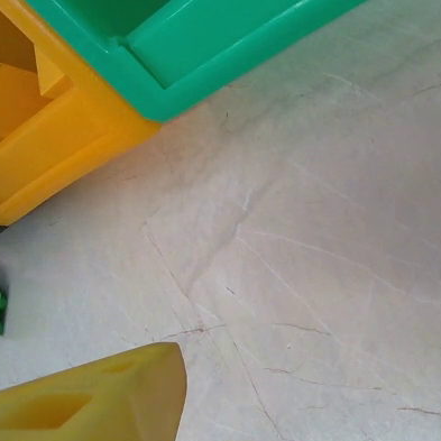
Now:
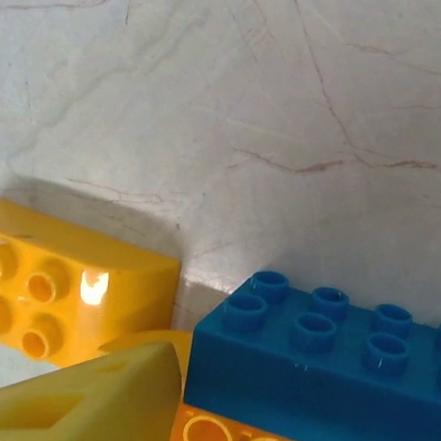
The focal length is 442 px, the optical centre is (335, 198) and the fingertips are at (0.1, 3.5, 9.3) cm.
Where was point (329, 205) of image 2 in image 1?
out of view
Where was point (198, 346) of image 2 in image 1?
out of view
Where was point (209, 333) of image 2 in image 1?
out of view
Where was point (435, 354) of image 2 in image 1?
out of view
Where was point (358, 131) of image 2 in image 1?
[283, 427]
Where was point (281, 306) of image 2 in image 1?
out of view
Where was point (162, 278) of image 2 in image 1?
out of view
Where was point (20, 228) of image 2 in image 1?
out of view
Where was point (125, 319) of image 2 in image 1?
out of view
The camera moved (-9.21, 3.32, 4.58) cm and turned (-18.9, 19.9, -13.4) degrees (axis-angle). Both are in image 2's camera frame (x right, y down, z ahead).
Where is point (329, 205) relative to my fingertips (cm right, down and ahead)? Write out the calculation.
In image 1: out of view, so can't triangulate
Depth by eye ~ 11.4 cm
Right of the camera = (x - centre x) * depth / focal length = (329 - 335) * 11.4 / 442 = -0.2 cm
Down from the camera = (y - centre y) * depth / focal length = (205 - 198) * 11.4 / 442 = 0.2 cm
From the fingertips = (right, down, depth) - fingertips = (-0.2, 0.2, 11.4) - (0.1, 3.5, 9.3) = (-0.3, -3.3, 2.1) cm
Between the fingers? no
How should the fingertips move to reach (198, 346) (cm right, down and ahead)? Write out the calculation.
In image 1: out of view, so can't triangulate
Depth by eye ~ 8.5 cm
Right of the camera = (x - centre x) * depth / focal length = (198 - 335) * 8.5 / 442 = -2.6 cm
Down from the camera = (y - centre y) * depth / focal length = (346 - 198) * 8.5 / 442 = 2.8 cm
From the fingertips = (right, down, depth) - fingertips = (-2.6, 2.8, 8.5) - (0.1, 3.5, 9.3) = (-2.7, -0.7, -0.8) cm
Between the fingers? maybe
